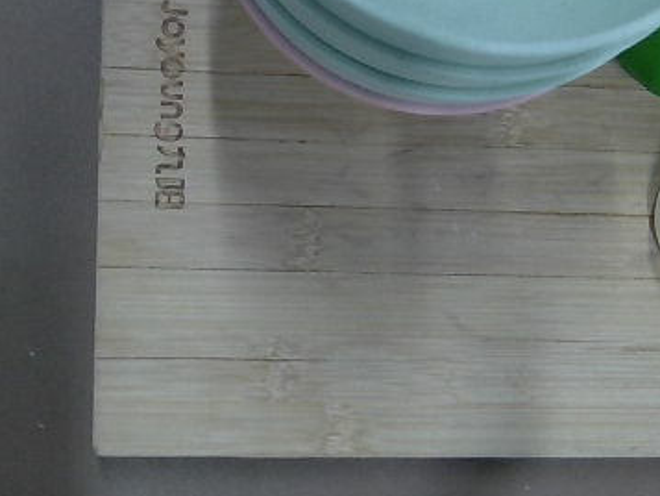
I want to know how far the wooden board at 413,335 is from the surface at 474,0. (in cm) 11.7
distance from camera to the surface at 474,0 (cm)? 23.6
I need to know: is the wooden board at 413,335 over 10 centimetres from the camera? Yes
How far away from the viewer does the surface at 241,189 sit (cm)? 28.9
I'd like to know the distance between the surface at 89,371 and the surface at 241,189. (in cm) 8.4
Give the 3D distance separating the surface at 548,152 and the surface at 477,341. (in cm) 7.0
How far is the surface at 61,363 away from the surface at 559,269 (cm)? 17.8
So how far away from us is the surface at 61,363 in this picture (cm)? 29.6
